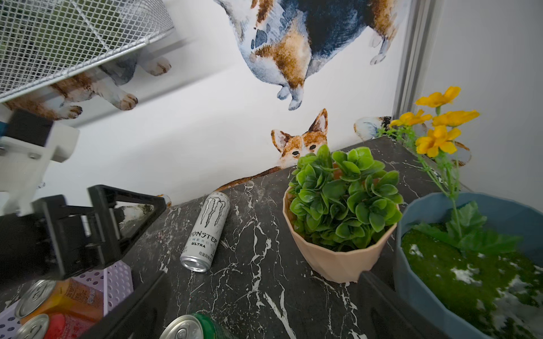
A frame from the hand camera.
Question: Given the blue pot located at (x=415, y=280), is the peach pot located at (x=331, y=264) left or right of it in the image?
Answer: left

Question: Does a forward move of 41 millimeters leave the gripper's fingertips short of the peach pot located at (x=331, y=264)?
Answer: Yes

